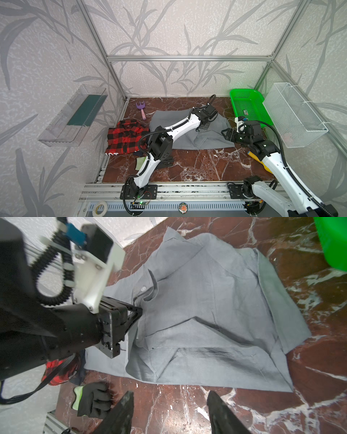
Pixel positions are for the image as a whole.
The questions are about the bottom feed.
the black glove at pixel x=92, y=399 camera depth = 416 millimetres
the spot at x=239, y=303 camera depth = 231 millimetres
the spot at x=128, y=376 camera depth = 363 millimetres
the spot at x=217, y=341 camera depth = 240 millimetres
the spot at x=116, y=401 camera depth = 376 millimetres
